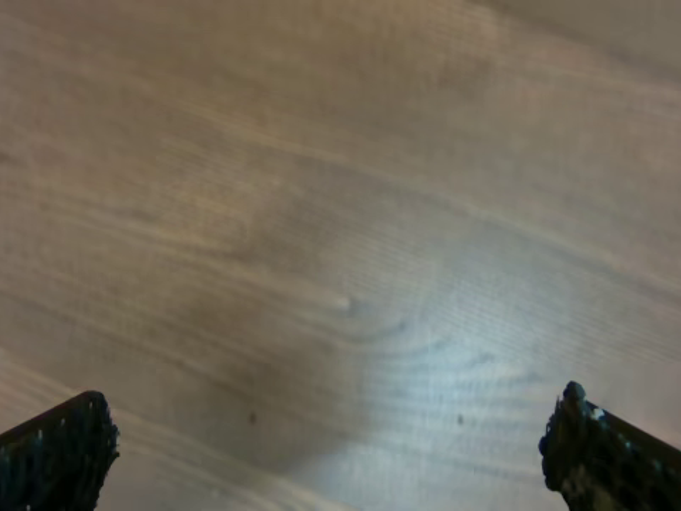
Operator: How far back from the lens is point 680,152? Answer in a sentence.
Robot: The camera's distance to point 680,152 comes out to 35 cm.
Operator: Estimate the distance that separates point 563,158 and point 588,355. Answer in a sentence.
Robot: A straight line from point 563,158 to point 588,355 would be 14 cm long.
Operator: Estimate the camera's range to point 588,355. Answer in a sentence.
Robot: In this image, the depth of point 588,355 is roughly 31 cm.
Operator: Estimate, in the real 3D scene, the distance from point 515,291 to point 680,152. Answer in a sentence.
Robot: Point 680,152 lies at a distance from point 515,291 of about 17 cm.
